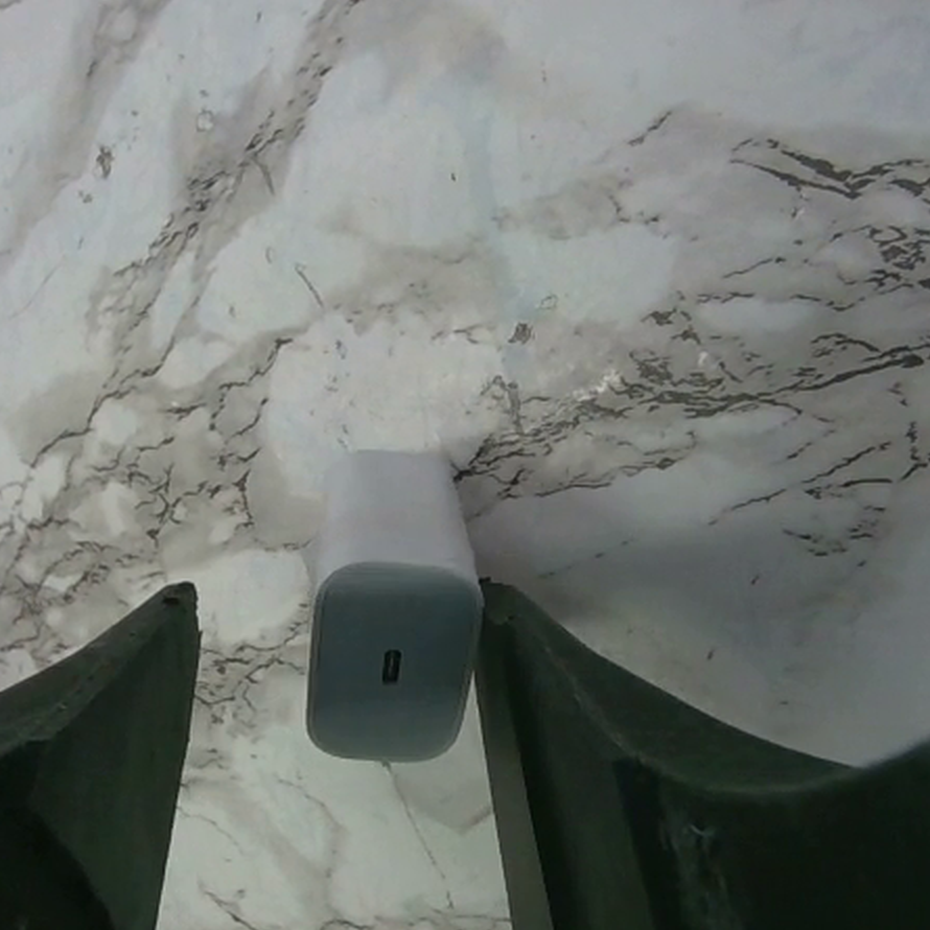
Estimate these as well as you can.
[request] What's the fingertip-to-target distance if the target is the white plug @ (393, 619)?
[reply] 2.4 cm
